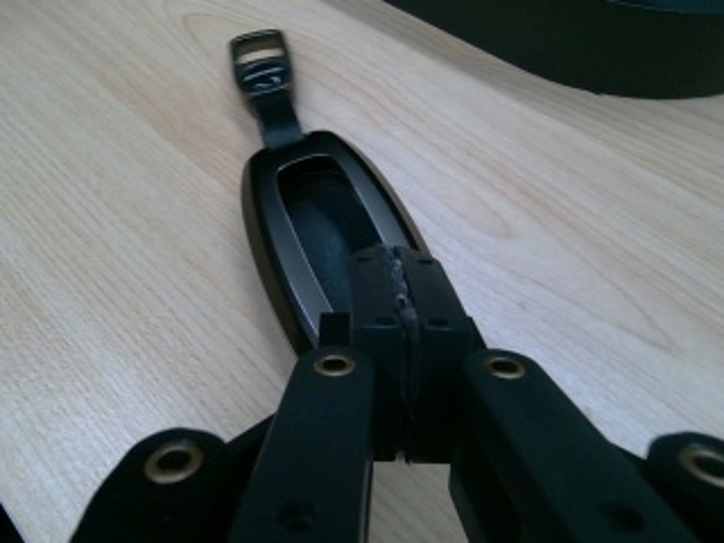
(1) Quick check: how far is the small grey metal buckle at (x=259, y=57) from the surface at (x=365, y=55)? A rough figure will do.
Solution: 4 cm
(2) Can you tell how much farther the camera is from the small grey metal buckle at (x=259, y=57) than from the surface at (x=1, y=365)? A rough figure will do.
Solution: 5 cm
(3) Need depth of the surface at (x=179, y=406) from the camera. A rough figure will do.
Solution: 12 cm
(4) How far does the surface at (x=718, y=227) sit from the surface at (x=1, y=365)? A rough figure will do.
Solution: 20 cm
